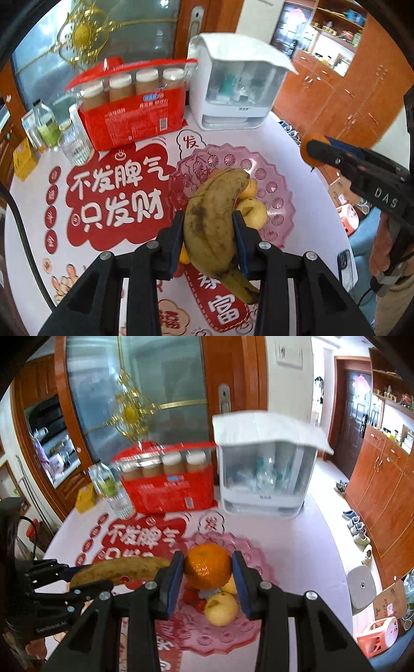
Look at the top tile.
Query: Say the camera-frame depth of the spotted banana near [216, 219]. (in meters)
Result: about 0.098 m
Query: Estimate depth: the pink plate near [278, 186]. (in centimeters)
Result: about 35.4 cm
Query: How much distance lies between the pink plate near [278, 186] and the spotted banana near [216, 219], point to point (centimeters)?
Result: about 30.8 cm
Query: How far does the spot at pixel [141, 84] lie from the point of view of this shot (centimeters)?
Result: about 30.3 cm
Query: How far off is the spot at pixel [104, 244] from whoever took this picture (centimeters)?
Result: about 26.8 cm
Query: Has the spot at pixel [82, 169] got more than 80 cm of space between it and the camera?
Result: no
